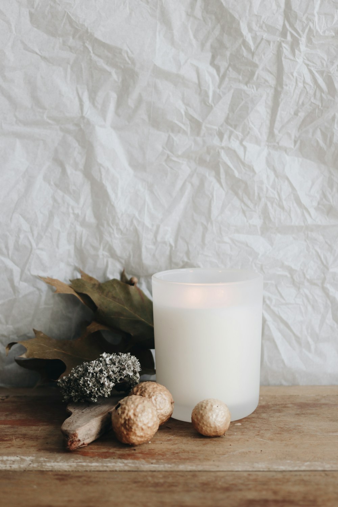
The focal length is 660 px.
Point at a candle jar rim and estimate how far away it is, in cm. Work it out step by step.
Pixel: (214, 270)
Endpoints: (151, 276), (262, 275)
Size in the image = √((262 − 151)² + (276 − 275)²) = 111 px
Physical size ≈ 8.5 cm
Depth = focal length × physical size ÷ size in the image = 660 × 8.5 ÷ 111 = 50.5 cm
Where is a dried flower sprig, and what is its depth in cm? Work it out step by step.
Pixel: (101, 378)
Endpoints: (62, 390), (140, 364)
Size in the image = √((140 − 62)² + (390 − 364)²) = 82 px
Physical size ≈ 5.8 cm
Depth = focal length × physical size ÷ size in the image = 660 × 5.8 ÷ 82 = 46.7 cm
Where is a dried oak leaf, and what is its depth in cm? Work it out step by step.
Pixel: (72, 353)
Endpoints: (7, 353), (150, 351)
Size in the image = √((150 − 7)² + (353 − 351)²) = 143 px
Physical size ≈ 11.4 cm
Depth = focal length × physical size ÷ size in the image = 660 × 11.4 ÷ 143 = 52.6 cm
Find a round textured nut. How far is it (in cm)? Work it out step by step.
Pixel: (135, 420)
Endpoints: (133, 444), (137, 396)
Size in the image = √((137 − 133)² + (444 − 396)²) = 48 px
Physical size ≈ 3.2 cm
Depth = focal length × physical size ÷ size in the image = 660 × 3.2 ÷ 48 = 44.0 cm
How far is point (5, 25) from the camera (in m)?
0.524
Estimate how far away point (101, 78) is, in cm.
53.0
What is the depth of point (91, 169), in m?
0.538
